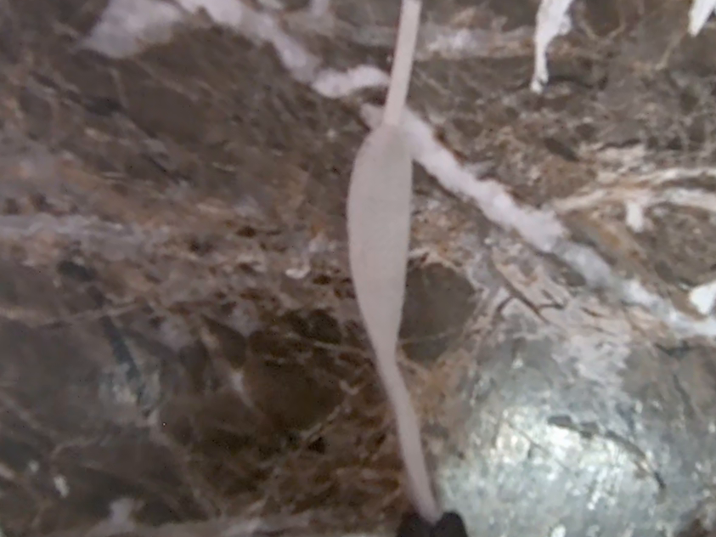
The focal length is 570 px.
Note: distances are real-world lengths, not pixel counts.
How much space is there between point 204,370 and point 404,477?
39mm

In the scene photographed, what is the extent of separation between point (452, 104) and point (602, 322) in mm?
45

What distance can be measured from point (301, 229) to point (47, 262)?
38 mm

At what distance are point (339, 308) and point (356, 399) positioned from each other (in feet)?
0.052

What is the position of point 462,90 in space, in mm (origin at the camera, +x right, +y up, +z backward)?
(17, 26, -87)

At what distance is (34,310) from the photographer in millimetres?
95

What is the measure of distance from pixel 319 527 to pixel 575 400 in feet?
0.165

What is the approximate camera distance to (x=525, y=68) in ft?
0.284

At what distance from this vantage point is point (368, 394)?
0.100m

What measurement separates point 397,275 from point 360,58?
33 millimetres

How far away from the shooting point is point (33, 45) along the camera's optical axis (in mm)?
84

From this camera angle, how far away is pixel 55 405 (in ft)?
0.325

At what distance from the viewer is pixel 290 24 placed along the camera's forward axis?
0.084 m

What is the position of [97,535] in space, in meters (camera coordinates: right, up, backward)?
(-0.043, -0.041, -0.106)

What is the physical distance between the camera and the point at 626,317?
0.098 m

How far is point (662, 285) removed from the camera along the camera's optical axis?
0.318 ft

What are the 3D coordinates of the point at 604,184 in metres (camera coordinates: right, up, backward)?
(0.042, 0.013, -0.092)

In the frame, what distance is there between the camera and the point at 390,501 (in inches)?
4.18
